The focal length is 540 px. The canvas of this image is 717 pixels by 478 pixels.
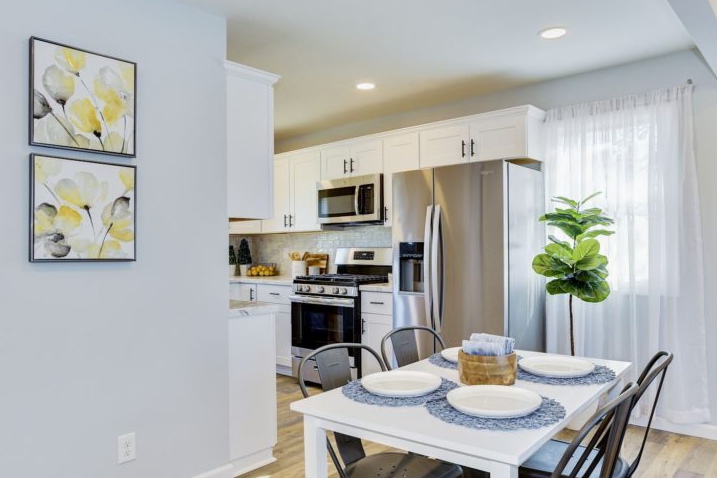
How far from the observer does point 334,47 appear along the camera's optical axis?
3.37 metres

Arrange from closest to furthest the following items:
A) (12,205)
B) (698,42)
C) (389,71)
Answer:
(12,205)
(698,42)
(389,71)

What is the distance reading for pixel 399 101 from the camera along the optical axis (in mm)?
4583

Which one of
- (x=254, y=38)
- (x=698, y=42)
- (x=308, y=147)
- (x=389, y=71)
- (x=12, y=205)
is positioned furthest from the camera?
(x=308, y=147)

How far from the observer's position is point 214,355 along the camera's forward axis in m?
2.83

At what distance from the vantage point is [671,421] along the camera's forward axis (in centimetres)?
340

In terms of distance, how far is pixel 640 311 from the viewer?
3513 millimetres

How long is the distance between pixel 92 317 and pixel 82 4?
4.45 ft

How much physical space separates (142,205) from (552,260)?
2.41 m

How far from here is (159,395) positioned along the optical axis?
2.60 m

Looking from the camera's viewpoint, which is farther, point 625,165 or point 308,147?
point 308,147

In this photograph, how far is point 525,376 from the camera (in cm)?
197

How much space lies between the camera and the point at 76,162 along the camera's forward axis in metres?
2.33

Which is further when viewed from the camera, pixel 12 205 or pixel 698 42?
pixel 698 42

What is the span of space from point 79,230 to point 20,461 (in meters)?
0.96

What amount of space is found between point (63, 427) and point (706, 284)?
3651 mm

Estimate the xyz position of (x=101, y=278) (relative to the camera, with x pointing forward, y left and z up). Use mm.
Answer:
(2418, 1137, -179)

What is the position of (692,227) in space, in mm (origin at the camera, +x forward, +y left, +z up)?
(3361, -2108, 69)

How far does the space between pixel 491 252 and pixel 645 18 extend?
5.20 ft

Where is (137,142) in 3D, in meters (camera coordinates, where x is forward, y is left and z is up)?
(2.55, 1.02, 0.44)

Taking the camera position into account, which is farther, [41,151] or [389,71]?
[389,71]

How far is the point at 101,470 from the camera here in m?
2.38

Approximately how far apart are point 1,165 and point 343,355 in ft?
5.01
